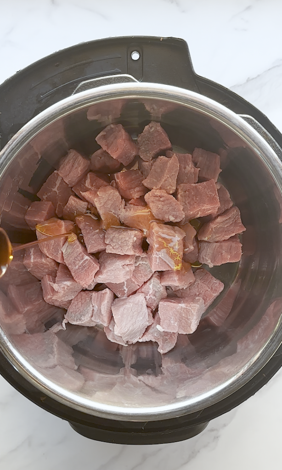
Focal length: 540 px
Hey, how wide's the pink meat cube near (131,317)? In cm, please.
About 3.3 centimetres, judging by the image.
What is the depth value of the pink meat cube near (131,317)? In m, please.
The pink meat cube near (131,317) sits about 0.452 metres away.
